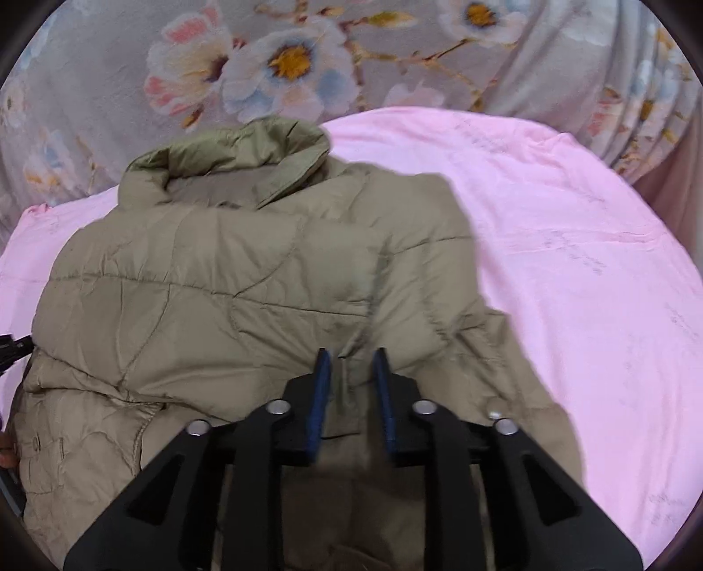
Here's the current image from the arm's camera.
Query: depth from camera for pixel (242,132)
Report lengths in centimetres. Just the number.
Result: 28.3
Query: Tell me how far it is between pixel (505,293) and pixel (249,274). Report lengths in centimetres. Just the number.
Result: 17.7
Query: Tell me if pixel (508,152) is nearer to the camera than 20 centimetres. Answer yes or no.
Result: No.
